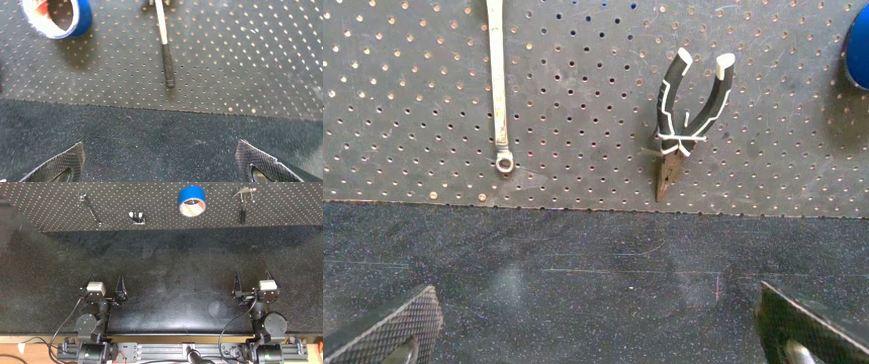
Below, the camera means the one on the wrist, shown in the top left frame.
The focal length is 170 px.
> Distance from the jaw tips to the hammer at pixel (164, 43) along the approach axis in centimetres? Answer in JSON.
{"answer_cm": 24.4}
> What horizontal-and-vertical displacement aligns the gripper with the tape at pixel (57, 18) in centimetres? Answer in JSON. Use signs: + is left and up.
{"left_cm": 19.9, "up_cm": 5.0}
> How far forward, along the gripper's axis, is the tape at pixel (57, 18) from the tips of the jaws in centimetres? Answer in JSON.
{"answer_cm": 26.1}
